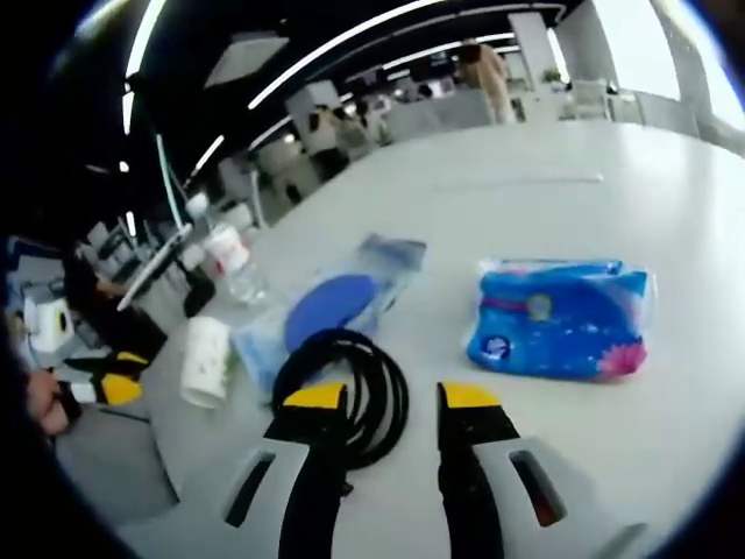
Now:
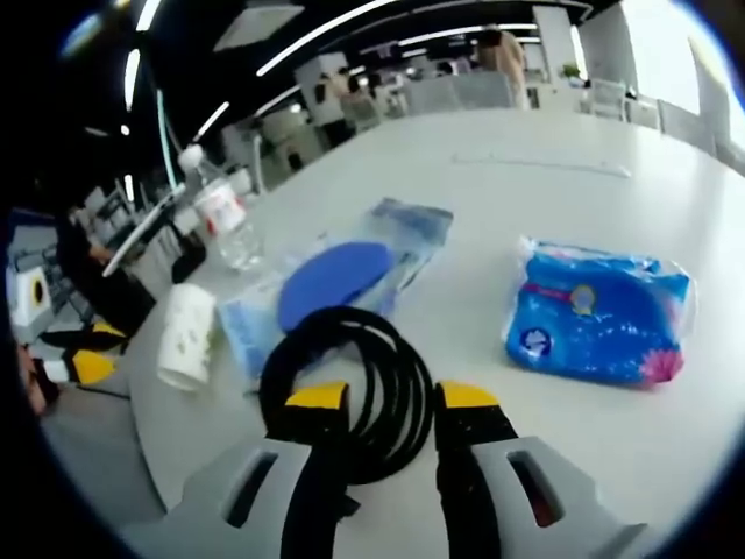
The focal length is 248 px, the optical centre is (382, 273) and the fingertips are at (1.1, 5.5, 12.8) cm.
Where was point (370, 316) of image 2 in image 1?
[359, 335]
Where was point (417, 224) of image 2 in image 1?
[397, 254]
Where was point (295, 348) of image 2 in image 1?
[298, 365]
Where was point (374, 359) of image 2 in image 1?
[361, 370]
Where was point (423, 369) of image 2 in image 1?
[401, 376]
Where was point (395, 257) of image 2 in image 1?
[378, 286]
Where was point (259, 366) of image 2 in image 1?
[270, 382]
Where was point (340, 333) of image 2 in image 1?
[335, 351]
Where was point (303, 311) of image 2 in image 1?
[305, 334]
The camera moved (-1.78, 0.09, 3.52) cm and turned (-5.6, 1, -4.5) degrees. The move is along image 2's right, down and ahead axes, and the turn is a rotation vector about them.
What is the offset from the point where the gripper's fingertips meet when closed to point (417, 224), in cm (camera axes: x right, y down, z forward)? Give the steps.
Same point in image 1: (397, 254)
Lens distortion: small
Corrected for the turn = (397, 254) rotated by (5.6, -1, 4.5) degrees = (395, 230)
Shift in x = 395 − 417 = -22 px
Pixels from centre = 395 − 382 = 13 px
Depth = (focal length × move right − pixels from centre × move ahead) ÷ shift = (248 × (-1.78) − 13 × 3.52) ÷ (-22) = (-441.44 − 45.76) ÷ (-22) = -487.2 ÷ (-22) = 22.1 cm
Right of the camera ≈ 3.2 cm
Down from the camera ≈ -4.5 cm
Offset = (right, down, depth) − fingertips = (3.2, -4.5, 22.1) − (1.1, 5.5, 12.8) = (2.1, -10.0, 9.3) cm
If I closed now, would that point be between the fingertips? no
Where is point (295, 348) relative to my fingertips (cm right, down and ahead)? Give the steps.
Same point in image 1: (298, 365)
Lens distortion: too large to triangulate
Depth by eye ≈ 15.0 cm
Right of the camera ≈ -5.7 cm
Down from the camera ≈ 4.9 cm
Offset = (right, down, depth) − fingertips = (-5.7, 4.9, 15.0) − (1.1, 5.5, 12.8) = (-6.8, -0.6, 2.2) cm
If I closed now, would that point be between the fingertips? no
